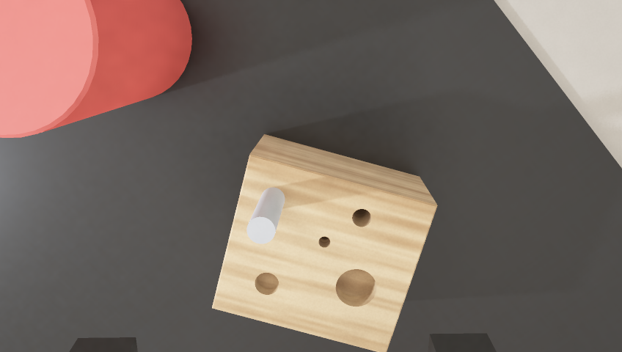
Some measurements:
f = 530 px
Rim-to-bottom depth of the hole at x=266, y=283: 0.2 inches
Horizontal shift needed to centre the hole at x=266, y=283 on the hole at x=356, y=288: 1.3 inches
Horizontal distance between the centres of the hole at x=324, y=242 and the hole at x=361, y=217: 0.6 inches
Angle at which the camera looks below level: 75°
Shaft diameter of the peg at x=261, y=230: 0.3 inches
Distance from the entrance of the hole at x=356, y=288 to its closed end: 0.3 inches
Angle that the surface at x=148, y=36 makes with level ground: 90°
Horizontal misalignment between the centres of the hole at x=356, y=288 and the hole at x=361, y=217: 1.0 inches
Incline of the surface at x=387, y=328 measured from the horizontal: 0°
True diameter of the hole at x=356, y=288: 0.6 inches
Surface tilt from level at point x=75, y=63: 0°
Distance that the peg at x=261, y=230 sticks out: 1.2 inches
